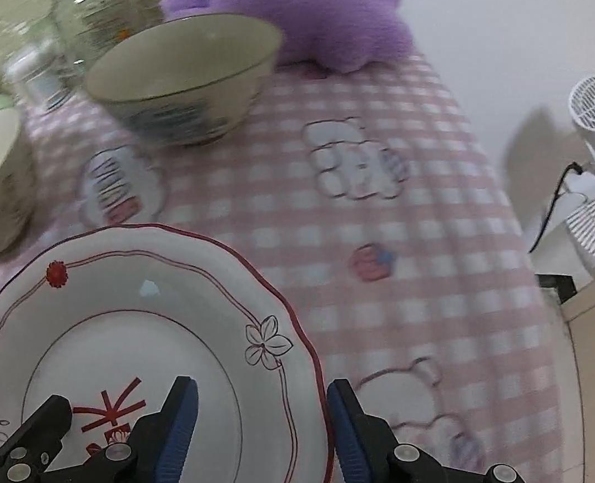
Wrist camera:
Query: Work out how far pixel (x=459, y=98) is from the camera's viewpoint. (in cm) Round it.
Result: 42 centimeters
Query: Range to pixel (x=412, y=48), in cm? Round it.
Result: 27 centimeters
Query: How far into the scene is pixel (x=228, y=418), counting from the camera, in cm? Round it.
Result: 12 centimeters
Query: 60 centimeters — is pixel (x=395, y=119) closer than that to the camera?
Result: Yes
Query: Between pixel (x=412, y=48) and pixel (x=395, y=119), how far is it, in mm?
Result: 97 millimeters
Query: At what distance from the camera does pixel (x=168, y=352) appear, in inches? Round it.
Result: 5 inches
